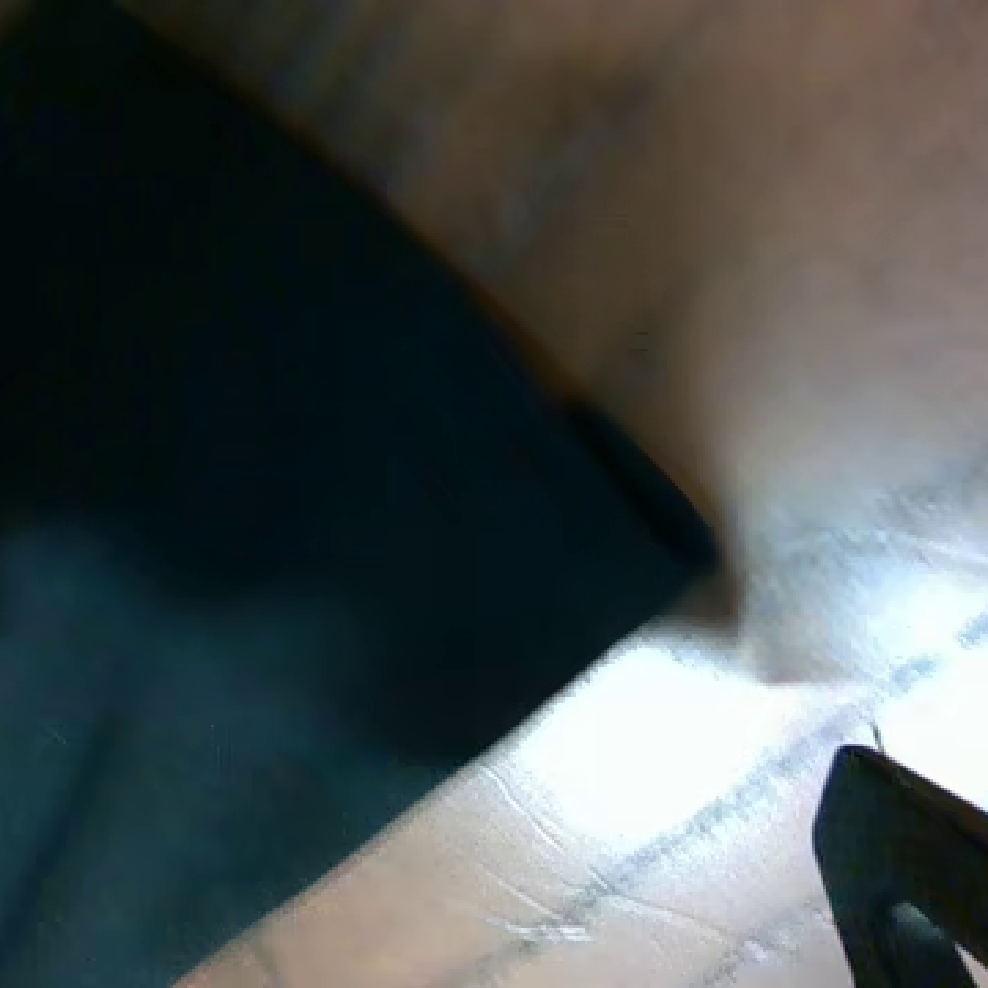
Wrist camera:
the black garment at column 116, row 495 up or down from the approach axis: Up.
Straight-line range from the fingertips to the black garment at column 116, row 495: 53 mm.
